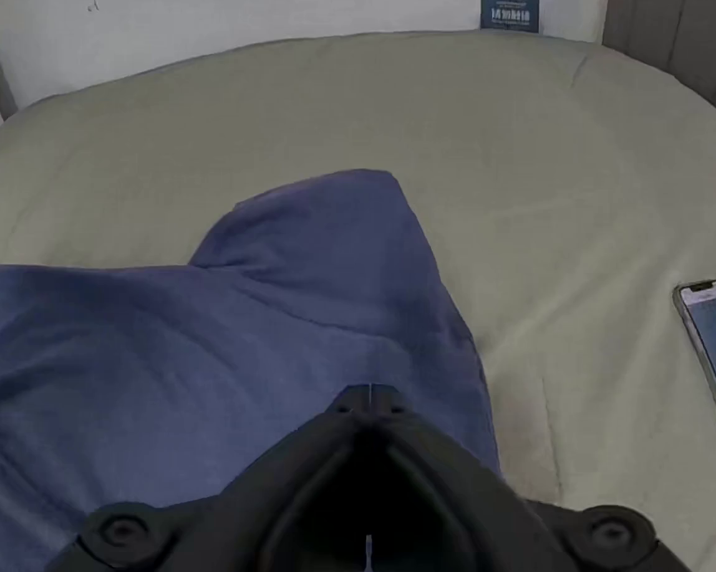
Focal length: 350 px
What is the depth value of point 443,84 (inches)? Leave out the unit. 18.4
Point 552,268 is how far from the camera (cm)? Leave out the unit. 24.4
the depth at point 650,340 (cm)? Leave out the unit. 19.7
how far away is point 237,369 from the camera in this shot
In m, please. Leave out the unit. 0.201
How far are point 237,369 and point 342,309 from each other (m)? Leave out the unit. 0.073
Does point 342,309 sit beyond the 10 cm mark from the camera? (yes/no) Yes
